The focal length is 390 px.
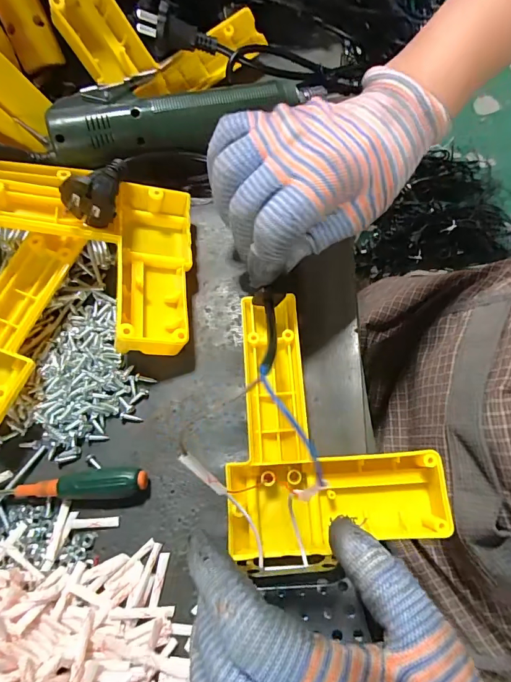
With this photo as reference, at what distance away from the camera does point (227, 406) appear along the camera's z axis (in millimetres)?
255

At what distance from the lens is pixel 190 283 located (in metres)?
0.282

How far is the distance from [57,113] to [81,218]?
0.267ft

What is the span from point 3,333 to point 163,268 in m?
0.110

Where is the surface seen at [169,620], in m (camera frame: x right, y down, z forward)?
(-0.047, 0.151, 0.213)

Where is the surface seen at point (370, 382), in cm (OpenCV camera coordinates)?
(12.0, 4.3, 41.1)

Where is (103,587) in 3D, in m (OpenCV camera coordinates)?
(-0.084, 0.137, 0.219)

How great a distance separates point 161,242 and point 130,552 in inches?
7.99

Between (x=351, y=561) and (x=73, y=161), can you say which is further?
(x=73, y=161)

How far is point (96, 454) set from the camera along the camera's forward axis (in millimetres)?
246

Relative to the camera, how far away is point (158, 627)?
21.0 centimetres

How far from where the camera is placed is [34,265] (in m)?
0.262

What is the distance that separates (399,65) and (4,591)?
369mm

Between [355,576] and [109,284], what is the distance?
0.240 meters

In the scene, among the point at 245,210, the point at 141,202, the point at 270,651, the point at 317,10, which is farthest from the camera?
the point at 317,10

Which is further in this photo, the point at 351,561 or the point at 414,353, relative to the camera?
the point at 414,353

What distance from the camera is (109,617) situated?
211 millimetres

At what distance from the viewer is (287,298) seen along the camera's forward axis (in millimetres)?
245

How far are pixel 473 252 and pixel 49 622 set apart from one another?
125.2 centimetres

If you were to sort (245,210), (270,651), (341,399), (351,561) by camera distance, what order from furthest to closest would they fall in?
(341,399)
(245,210)
(351,561)
(270,651)

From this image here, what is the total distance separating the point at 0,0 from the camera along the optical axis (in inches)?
10.96

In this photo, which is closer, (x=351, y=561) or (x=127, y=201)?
(x=351, y=561)

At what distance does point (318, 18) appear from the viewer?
14.08 inches
